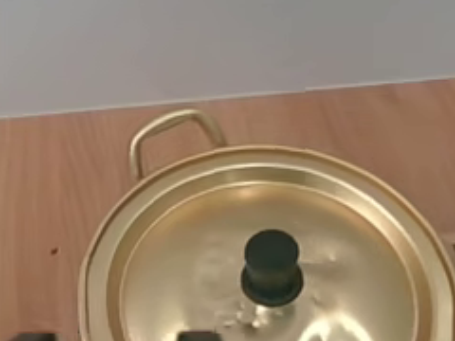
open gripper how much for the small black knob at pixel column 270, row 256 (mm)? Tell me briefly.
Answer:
Approximately 22 millimeters.
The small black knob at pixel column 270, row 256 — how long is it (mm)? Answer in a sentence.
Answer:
I'd put the small black knob at pixel column 270, row 256 at 33 millimeters.
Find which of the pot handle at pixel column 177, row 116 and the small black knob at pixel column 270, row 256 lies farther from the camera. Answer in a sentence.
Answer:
It would be the pot handle.
